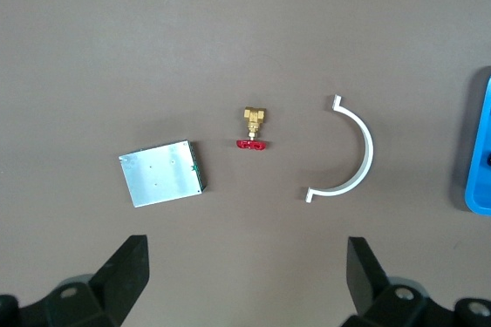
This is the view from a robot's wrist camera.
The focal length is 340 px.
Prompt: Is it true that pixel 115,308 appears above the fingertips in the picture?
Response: No.

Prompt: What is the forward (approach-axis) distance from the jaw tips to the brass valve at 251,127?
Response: 43.1 centimetres.

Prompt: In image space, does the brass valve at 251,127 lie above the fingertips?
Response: Yes.

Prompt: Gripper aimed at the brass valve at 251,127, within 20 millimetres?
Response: No.

